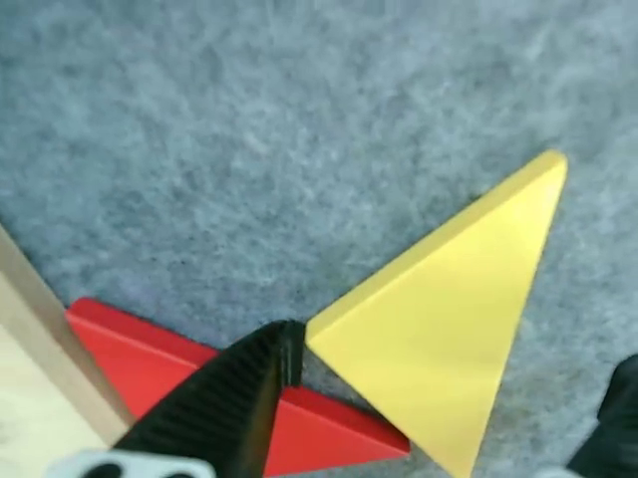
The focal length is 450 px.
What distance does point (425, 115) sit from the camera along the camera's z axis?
90 millimetres

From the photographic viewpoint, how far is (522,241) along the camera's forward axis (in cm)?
9.5

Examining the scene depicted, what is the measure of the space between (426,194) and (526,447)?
3.51 inches

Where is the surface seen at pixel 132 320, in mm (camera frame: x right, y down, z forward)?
(-48, 20, 110)

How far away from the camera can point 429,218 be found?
3.95 inches

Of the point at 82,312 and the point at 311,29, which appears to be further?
the point at 82,312

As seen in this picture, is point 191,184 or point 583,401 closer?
point 191,184

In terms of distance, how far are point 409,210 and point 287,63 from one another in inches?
1.57

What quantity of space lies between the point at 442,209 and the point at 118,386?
9.0cm

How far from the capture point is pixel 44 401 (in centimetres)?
12.3

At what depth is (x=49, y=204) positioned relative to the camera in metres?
0.100

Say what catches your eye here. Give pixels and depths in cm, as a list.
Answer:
- yellow triangle (449, 310): 10.3 cm
- red triangle (140, 358): 10.9 cm

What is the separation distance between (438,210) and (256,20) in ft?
0.174

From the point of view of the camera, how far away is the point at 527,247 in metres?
0.096

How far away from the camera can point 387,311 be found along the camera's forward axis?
0.337 feet

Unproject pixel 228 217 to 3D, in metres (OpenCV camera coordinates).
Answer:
(-0.023, -0.005, 0.101)

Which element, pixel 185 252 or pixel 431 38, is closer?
pixel 431 38

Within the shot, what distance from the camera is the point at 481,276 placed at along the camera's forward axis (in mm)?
99
